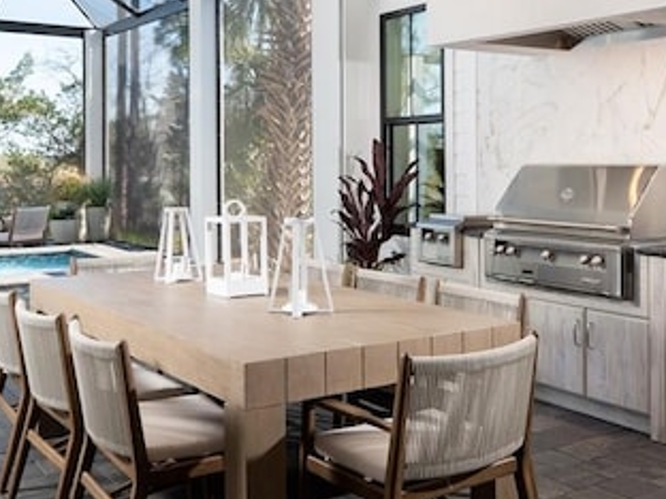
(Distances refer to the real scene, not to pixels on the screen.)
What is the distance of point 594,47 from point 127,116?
839 centimetres

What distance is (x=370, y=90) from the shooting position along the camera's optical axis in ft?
21.8

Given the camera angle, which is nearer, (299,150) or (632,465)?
(632,465)

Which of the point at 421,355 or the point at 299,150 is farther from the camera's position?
the point at 299,150

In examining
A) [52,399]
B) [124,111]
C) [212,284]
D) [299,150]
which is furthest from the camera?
[124,111]

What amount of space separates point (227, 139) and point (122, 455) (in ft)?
22.0

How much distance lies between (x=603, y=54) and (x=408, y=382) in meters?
3.34

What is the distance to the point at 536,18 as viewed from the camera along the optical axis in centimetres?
435

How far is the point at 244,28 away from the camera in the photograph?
8923 millimetres

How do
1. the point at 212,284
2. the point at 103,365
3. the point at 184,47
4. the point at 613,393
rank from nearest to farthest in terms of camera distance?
the point at 103,365, the point at 212,284, the point at 613,393, the point at 184,47

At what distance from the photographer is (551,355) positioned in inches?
178

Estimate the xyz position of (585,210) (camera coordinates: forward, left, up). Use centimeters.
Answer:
(458, -131, 21)

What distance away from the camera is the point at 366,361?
2.50 meters

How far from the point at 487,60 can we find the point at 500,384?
12.3 feet

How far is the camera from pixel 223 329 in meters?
2.74

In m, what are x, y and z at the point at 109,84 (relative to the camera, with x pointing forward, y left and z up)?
(12.50, 3.18, 2.36)

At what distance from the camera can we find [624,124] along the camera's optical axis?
15.7 ft

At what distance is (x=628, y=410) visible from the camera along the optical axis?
4.16 meters

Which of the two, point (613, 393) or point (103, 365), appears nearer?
point (103, 365)

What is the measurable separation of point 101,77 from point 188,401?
1044 cm

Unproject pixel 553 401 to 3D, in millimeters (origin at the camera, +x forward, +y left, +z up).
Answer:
(4644, -1138, -780)

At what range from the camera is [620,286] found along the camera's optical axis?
4.08 m

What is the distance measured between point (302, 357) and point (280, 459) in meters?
0.28
